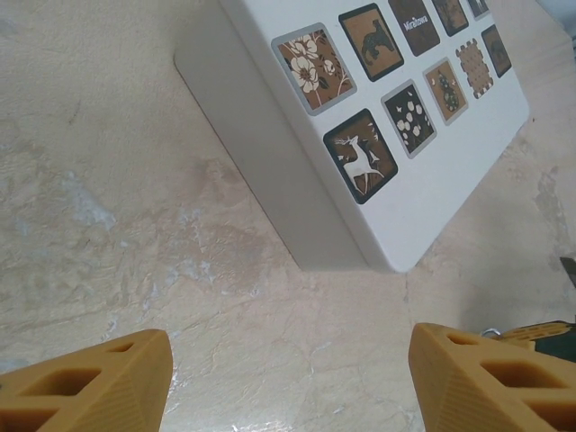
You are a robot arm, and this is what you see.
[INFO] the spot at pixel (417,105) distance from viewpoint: 0.212 m
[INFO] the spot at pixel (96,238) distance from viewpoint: 0.182 m
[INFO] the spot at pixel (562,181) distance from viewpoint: 0.553 m
